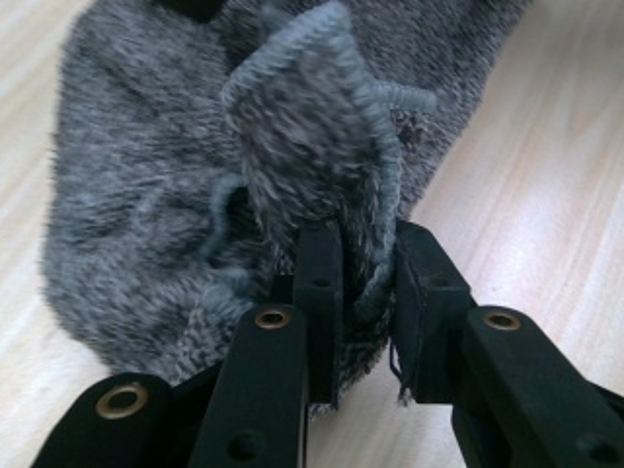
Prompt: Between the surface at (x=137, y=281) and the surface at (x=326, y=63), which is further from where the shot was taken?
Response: surface at (x=137, y=281)

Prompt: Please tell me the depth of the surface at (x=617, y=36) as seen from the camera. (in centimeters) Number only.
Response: 16.9

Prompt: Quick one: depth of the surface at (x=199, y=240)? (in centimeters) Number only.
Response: 11.6

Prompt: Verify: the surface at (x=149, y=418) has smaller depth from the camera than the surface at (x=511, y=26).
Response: Yes

